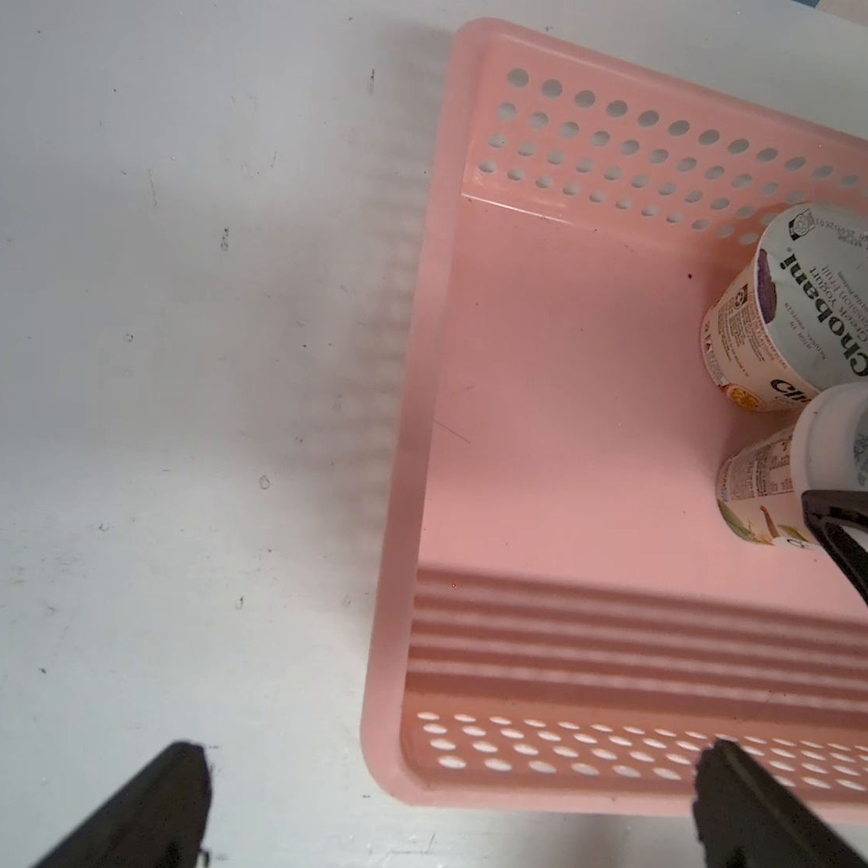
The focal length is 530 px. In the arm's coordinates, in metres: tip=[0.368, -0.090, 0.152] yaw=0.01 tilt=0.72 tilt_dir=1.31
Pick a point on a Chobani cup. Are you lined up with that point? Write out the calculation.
Chobani cup: at (817, 319)
Where the gripper would land, going straight down: (410, 700)
Gap right in the picture ≈ 0.186 m
Gap up in the picture ≈ 0.138 m
Picture right, in the arm's axes = (cos(yaw), sin(yaw)) = (cos(0.01), sin(0.01)) = (1.000, 0.010)
Picture up, in the arm's axes = (-sin(yaw), cos(yaw)) = (-0.010, 1.000)
Move = gap right × picture right + gap up × picture up = 0.186 × (1.000, 0.010) + 0.138 × (-0.010, 1.000) = (0.185, 0.140) m
Target = tip + move = (0.368, -0.090) + (0.185, 0.140) = (0.553, 0.050) m
Length of the move = √(0.185² + 0.140²) = 0.232 m
Lined up (within 0.02 m)? 0.232 ≥ 0.02, so no
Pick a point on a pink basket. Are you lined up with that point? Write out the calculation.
Pink basket: at (591, 634)
Where the gripper would land, going straight down: (410, 700)
Gap right in the picture ≈ 0.097 m
Gap up in the picture ≈ 0.009 m
Picture right, in the arm's axes = (cos(yaw), sin(yaw)) = (cos(0.01), sin(0.01)) = (1.000, 0.010)
Picture up, in the arm's axes = (-sin(yaw), cos(yaw)) = (-0.010, 1.000)
Move = gap right × picture right + gap up × picture up = 0.097 × (1.000, 0.010) + 0.009 × (-0.010, 1.000) = (0.097, 0.010) m
Target = tip + move = (0.368, -0.090) + (0.097, 0.010) = (0.465, -0.080) m
Length of the move = √(0.097² + 0.010²) = 0.098 m
Lined up (within 0.02 m)? 0.098 ≥ 0.02, so no
